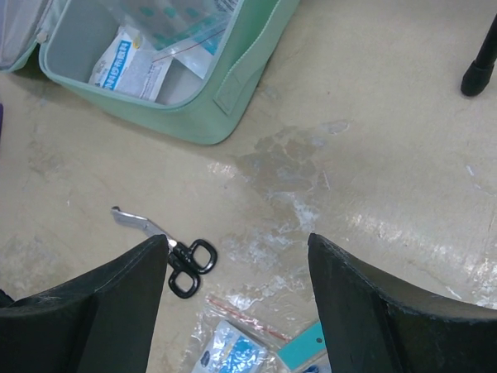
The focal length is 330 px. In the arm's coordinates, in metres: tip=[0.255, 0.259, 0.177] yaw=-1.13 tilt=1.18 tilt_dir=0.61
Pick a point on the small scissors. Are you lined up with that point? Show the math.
Small scissors: at (181, 260)
Spot straight below the gripper: (303, 267)
Error right in the image ≈ -0.122 m
Error up in the image ≈ 0.010 m
Image right, in the arm's axes = (cos(yaw), sin(yaw)) = (cos(-1.13), sin(-1.13)) = (0.427, -0.904)
Image up, in the arm's axes = (-sin(yaw), cos(yaw)) = (0.904, 0.427)
Move = error right * image right + error up * image up = -0.122 * (0.427, -0.904) + 0.010 * (0.904, 0.427) = (-0.043, 0.115) m
Goal = tip + move = (0.255, 0.259) + (-0.043, 0.115) = (0.212, 0.374) m
Length of the move = sqrt((-0.043)^2 + 0.115^2) = 0.123 m
Lined up (within 0.02 m)? 0.123 >= 0.02, so no
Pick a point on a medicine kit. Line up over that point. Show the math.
Medicine kit: at (207, 72)
Spot straight below the gripper: (303, 267)
Error right in the image ≈ -0.052 m
Error up in the image ≈ 0.153 m
Image right, in the arm's axes = (cos(yaw), sin(yaw)) = (cos(-1.13), sin(-1.13)) = (0.427, -0.904)
Image up, in the arm's axes = (-sin(yaw), cos(yaw)) = (0.904, 0.427)
Move = error right * image right + error up * image up = -0.052 * (0.427, -0.904) + 0.153 * (0.904, 0.427) = (0.116, 0.112) m
Goal = tip + move = (0.255, 0.259) + (0.116, 0.112) = (0.371, 0.371) m
Length of the move = sqrt(0.116^2 + 0.112^2) = 0.161 m
Lined up already (within 0.02 m)? 0.161 >= 0.02, so no
